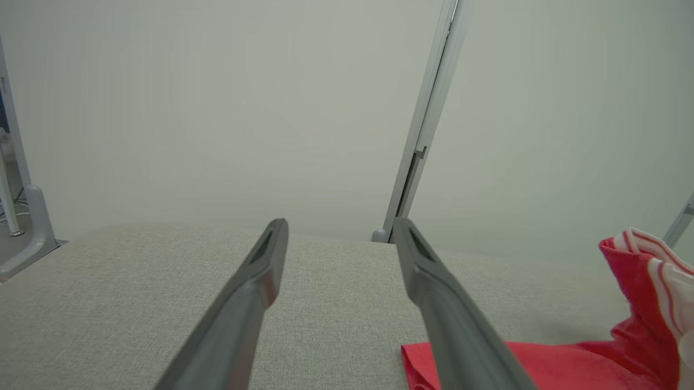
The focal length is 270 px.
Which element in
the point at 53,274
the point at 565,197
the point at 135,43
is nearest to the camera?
the point at 53,274

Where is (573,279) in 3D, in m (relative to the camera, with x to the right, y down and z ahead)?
(0.417, 0.131, 0.476)

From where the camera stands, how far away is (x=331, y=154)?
70.6cm

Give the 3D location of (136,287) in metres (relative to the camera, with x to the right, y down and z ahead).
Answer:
(-0.223, 0.084, 0.275)

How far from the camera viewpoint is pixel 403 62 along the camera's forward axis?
632 mm

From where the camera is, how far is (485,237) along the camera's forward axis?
0.849 meters

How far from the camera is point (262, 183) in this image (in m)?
0.720

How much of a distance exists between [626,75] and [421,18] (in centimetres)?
59.3

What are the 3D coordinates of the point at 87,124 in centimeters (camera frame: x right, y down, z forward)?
(-62.8, -20.3, 61.6)

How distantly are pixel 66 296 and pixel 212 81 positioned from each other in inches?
20.65

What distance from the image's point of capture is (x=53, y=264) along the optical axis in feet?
0.972

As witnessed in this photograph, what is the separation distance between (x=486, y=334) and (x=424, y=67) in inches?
27.85

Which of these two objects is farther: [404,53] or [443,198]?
[443,198]

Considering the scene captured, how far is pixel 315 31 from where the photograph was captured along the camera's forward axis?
590 millimetres

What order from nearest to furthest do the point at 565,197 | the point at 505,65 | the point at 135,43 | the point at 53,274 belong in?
the point at 53,274 → the point at 135,43 → the point at 505,65 → the point at 565,197

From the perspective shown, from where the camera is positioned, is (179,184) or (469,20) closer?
(469,20)

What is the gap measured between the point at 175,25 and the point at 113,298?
23.22 inches

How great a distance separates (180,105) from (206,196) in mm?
236

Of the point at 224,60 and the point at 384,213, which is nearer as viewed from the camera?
the point at 224,60

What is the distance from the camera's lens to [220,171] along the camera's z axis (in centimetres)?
69.6

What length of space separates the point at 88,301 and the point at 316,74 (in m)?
0.585

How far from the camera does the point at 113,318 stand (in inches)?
9.31

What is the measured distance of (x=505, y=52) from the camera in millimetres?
634
